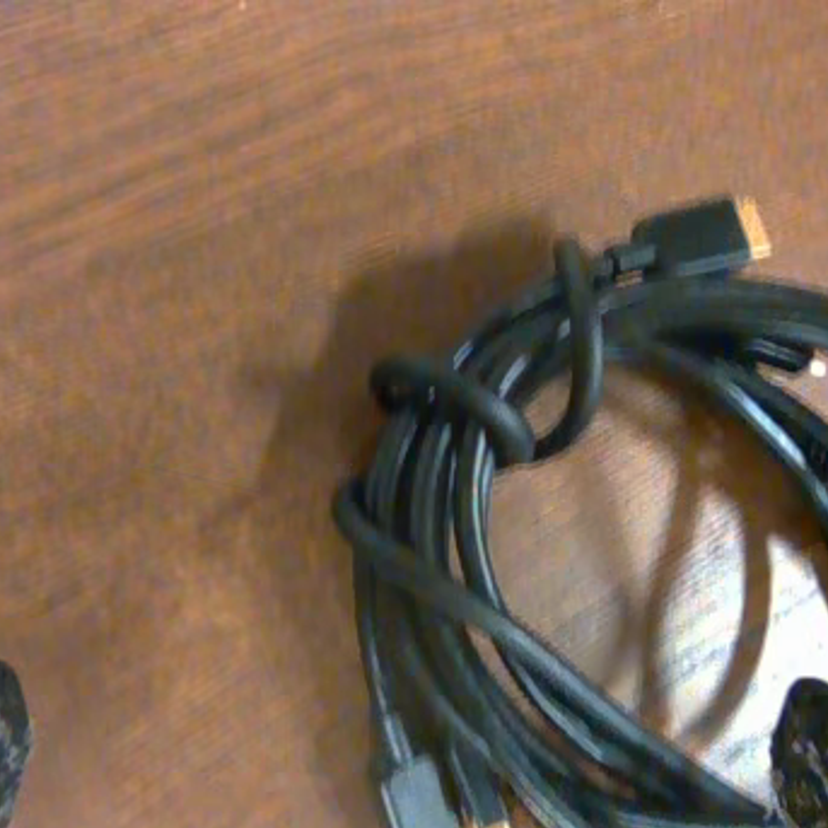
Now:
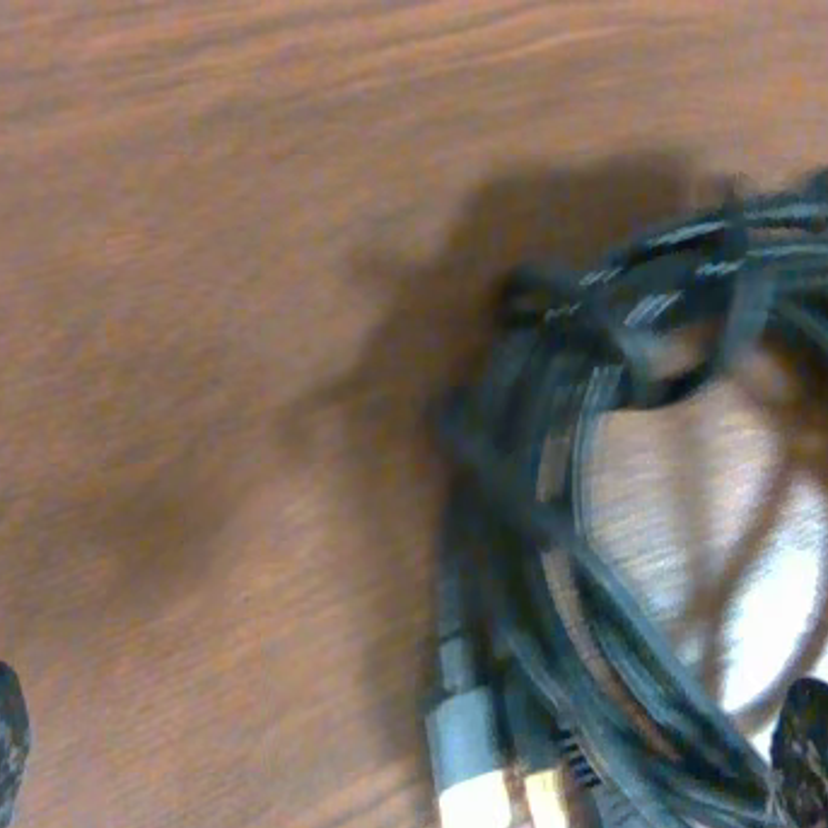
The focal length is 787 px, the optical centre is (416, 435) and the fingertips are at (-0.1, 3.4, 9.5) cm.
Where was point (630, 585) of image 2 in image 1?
[559, 628]
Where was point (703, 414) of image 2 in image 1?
[599, 452]
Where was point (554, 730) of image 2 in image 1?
[499, 785]
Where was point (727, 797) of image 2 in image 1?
[675, 818]
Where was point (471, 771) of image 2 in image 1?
out of view
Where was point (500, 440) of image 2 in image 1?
[396, 523]
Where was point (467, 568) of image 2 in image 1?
[390, 648]
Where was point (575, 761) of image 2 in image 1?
[525, 812]
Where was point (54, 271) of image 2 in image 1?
out of view
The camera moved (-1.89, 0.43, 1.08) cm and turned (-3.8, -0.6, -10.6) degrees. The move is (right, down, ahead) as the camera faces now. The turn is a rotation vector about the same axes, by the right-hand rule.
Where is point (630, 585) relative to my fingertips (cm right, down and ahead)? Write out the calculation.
In image 1: (559, 628)
Lens distortion: small
With the camera's turn undone = (559, 628) rotated by (3.8, 0.6, 10.6) degrees = (533, 597)
Shift in x = 533 − 630 = -97 px
Pixels from centre = 533 − 416 = 117 px
Depth = (focal length × move right − pixels from centre × move ahead) / shift = (787 × (-1.89) − 117 × 1.08) / (-97) = (-1487.43 − 126.36) / (-97) = -1613.79 / (-97) = 16.6 cm
Right of the camera = (x − centre x) × depth / focal length = (630 − 416) × 16.6 / 787 = 4.5 cm
Down from the camera = (y − centre y) × depth / focal length = (585 − 435) × 16.6 / 787 = 3.2 cm
Offset = (right, down, depth) − fingertips = (4.5, 3.2, 16.6) − (-0.1, 3.4, 9.5) = (4.6, -0.2, 7.1) cm
Between the fingers? no
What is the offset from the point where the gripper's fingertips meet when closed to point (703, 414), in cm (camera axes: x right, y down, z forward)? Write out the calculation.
In image 1: (599, 452)
Lens distortion: small
With the camera's turn undone = (599, 452) rotated by (3.8, 0.6, 10.6) degrees = (606, 434)
Shift in x = 606 − 703 = -97 px
Pixels from centre = 606 − 416 = 190 px
Depth = (focal length × move right − pixels from centre × move ahead) / shift = (787 × (-1.89) − 190 × 1.08) / (-97) = (-1487.43 − 205.2) / (-97) = -1692.63 / (-97) = 17.4 cm
Right of the camera = (x − centre x) × depth / focal length = (703 − 416) × 17.4 / 787 = 6.3 cm
Down from the camera = (y − centre y) × depth / focal length = (414 − 435) × 17.4 / 787 = -0.5 cm
Offset = (right, down, depth) − fingertips = (6.3, -0.5, 17.4) − (-0.1, 3.4, 9.5) = (6.4, -3.9, 7.9) cm
Between the fingers? no
